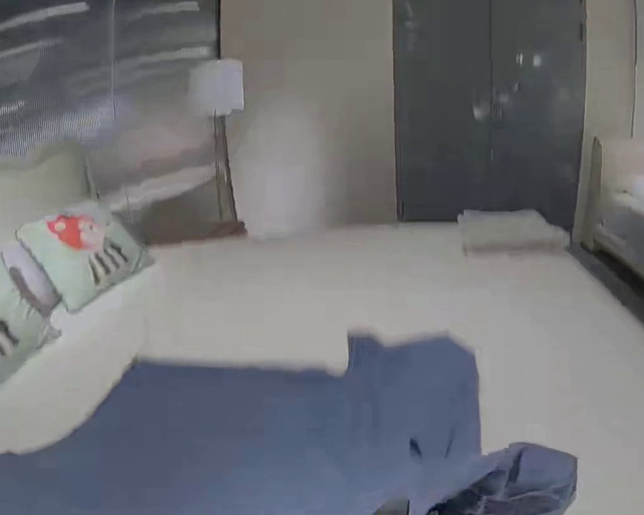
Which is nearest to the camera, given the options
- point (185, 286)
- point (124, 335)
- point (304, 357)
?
point (304, 357)

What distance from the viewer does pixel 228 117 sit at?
9.511ft

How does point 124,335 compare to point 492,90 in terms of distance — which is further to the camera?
point 492,90

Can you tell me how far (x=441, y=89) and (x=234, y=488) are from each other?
278.2 cm

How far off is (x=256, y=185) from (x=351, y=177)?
79.0 centimetres

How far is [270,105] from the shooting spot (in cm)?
280.3

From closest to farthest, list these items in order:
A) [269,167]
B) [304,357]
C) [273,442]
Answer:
[273,442] → [304,357] → [269,167]

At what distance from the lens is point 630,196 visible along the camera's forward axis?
189.1 cm

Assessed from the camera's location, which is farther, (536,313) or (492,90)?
(492,90)

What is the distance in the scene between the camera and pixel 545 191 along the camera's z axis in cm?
246.1

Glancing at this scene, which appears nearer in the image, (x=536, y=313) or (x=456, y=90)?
(x=536, y=313)

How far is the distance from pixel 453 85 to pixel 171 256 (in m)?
2.21

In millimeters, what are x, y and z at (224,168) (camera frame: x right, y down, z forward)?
(-805, -729, 2912)

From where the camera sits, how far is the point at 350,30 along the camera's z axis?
8.208 ft

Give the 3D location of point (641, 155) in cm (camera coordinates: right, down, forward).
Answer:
(223.9, -94.8, 193.5)

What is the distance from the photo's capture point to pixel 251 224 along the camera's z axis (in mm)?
3142

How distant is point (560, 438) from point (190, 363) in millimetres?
584

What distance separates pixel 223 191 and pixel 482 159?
2.00 meters

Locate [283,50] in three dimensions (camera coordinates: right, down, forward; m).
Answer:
(-0.394, -1.638, 2.658)

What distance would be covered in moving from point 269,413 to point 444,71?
270.4cm

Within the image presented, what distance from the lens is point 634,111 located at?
2.01 m

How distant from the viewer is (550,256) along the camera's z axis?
85.3 centimetres

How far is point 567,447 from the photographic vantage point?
0.960 feet
